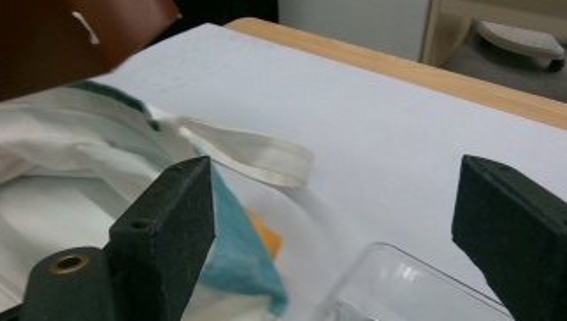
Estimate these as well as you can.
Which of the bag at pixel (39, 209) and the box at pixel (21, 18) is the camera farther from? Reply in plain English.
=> When the bag at pixel (39, 209) and the box at pixel (21, 18) are compared by camera distance, the farther is the bag.
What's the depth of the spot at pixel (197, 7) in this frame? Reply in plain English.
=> From the look of it, the spot at pixel (197, 7) is 142.2 cm from the camera.
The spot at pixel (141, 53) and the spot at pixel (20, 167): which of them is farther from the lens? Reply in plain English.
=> For the spot at pixel (141, 53) versus the spot at pixel (20, 167), the deeper object is the spot at pixel (141, 53).
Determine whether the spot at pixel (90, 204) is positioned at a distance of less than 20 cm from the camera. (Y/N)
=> N
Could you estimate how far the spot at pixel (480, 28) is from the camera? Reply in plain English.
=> The spot at pixel (480, 28) is at a depth of 174.0 cm.
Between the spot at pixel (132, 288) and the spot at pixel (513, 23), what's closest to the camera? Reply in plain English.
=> Comparing the spot at pixel (132, 288) with the spot at pixel (513, 23), the nearer to the camera is the spot at pixel (132, 288).
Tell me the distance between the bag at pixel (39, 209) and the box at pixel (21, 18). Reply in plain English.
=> The estimated distance from the box at pixel (21, 18) to the bag at pixel (39, 209) is 25.9 cm.
